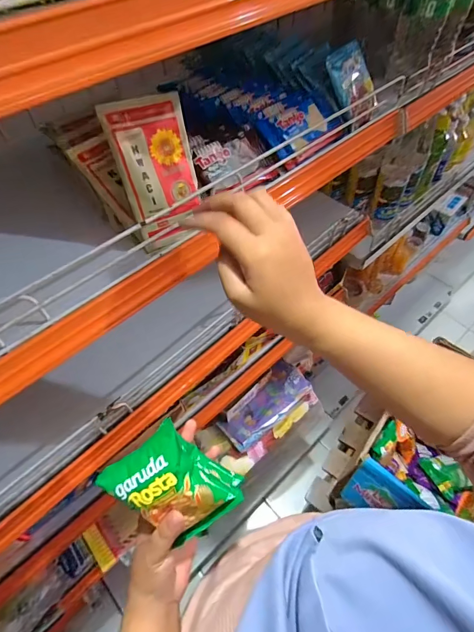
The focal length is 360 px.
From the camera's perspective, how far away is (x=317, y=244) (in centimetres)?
60.3

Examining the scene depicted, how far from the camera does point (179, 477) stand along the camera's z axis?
1.023ft

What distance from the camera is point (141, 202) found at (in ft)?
1.142

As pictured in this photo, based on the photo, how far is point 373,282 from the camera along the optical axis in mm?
1160

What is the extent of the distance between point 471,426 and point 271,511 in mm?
1150

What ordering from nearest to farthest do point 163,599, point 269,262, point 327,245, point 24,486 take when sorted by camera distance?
point 269,262, point 163,599, point 24,486, point 327,245

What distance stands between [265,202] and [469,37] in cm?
52.5

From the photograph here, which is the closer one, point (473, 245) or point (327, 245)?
point (327, 245)

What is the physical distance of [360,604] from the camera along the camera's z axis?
7.86 inches

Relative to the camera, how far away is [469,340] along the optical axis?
1570 millimetres

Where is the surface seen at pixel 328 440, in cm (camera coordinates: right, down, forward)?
(32.3, 44.3, 128.5)

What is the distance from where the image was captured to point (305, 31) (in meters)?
0.485

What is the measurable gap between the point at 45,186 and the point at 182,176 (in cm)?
34.3

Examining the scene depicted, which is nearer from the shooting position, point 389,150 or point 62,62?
point 62,62

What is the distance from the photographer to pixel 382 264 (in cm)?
116.4

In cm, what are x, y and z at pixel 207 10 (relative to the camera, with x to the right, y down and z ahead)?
(-2.0, -20.9, 24.8)

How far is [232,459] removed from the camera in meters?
0.874

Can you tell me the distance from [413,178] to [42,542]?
0.950 meters

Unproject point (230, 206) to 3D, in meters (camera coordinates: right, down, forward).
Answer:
(-0.005, -0.091, 0.302)

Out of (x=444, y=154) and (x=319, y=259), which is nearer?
(x=319, y=259)

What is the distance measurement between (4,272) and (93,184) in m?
0.137

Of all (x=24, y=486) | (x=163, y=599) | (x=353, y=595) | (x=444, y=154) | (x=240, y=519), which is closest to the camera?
(x=353, y=595)

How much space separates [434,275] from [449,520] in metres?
1.585
